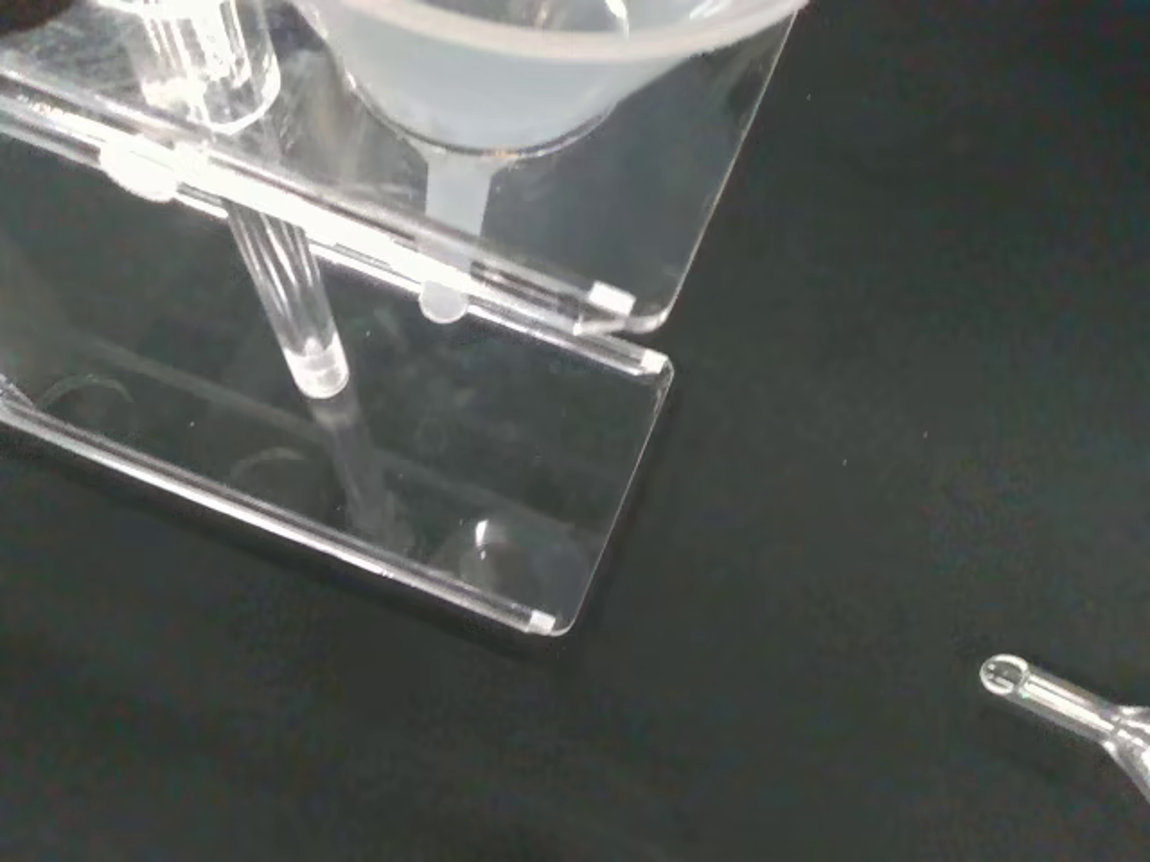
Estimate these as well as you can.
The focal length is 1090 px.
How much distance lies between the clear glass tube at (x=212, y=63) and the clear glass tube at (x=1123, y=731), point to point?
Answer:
Best guess: 28.7 centimetres.
